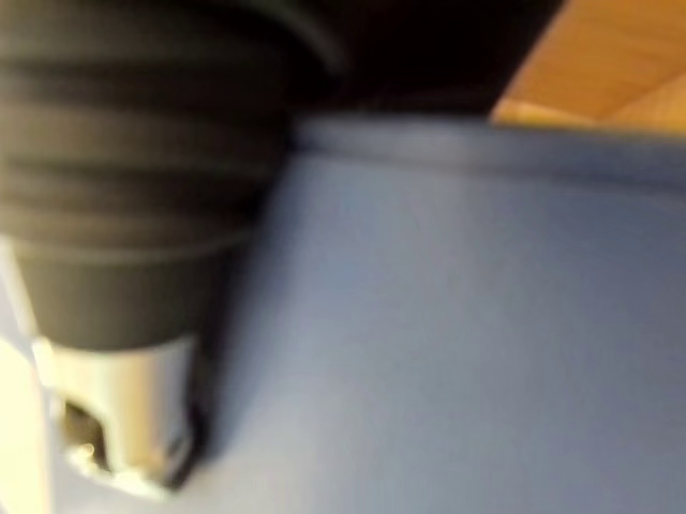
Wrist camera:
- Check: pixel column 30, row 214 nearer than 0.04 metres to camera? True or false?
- False.
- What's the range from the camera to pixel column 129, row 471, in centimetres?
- About 13.8 centimetres.
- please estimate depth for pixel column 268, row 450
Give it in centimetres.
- About 15.1 centimetres.
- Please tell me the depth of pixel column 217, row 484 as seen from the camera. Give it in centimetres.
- About 16.1 centimetres.
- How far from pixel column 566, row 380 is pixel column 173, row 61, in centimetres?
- About 17.5 centimetres.
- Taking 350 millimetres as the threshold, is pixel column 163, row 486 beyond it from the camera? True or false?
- False.
